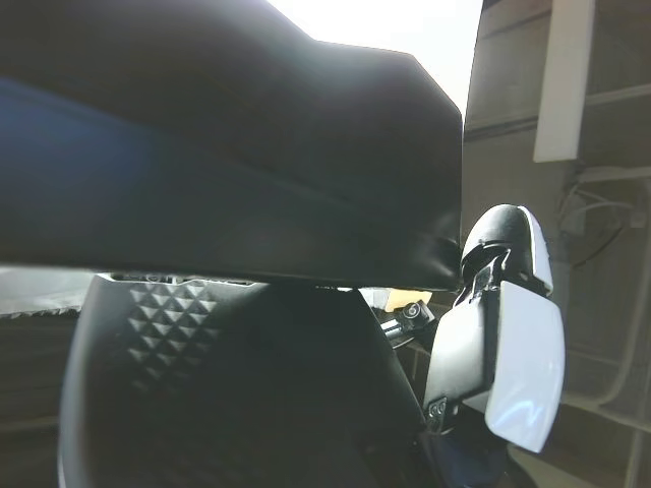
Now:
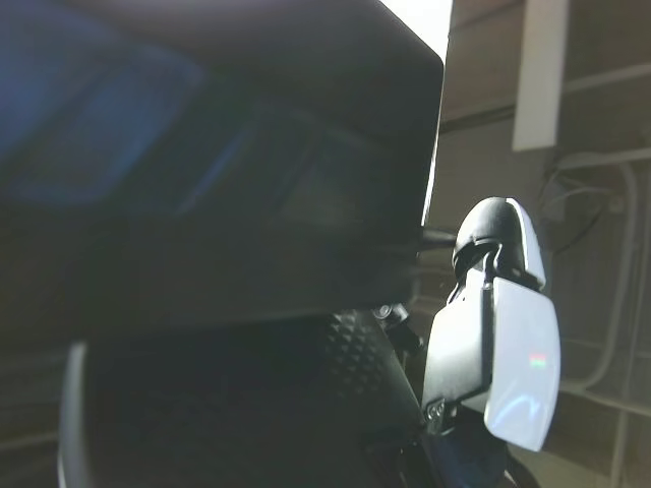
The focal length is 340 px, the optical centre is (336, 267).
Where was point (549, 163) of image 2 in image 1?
[570, 176]
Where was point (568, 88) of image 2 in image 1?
[591, 102]
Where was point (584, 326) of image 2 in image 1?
[600, 342]
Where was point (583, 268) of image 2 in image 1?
[601, 283]
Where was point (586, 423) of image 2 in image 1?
[599, 441]
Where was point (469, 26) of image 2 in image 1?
[493, 38]
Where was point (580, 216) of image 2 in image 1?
[600, 230]
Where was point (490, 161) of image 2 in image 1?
[510, 171]
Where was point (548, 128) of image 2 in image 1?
[570, 141]
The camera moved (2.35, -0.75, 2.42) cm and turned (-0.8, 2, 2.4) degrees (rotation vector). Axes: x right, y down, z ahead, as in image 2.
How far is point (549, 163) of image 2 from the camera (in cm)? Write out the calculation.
Match in image 1: (570, 176)
Lens distortion: small
Corrected for the turn = (570, 176) rotated by (0.8, -2, -2.4) degrees = (550, 164)
Parallax in x = 550 - 549 = 1 px, too small to triangulate
Depth ≈ 201.4 cm
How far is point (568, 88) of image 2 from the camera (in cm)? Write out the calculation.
Match in image 1: (591, 102)
Lens distortion: too large to triangulate
Depth ≈ 189.2 cm
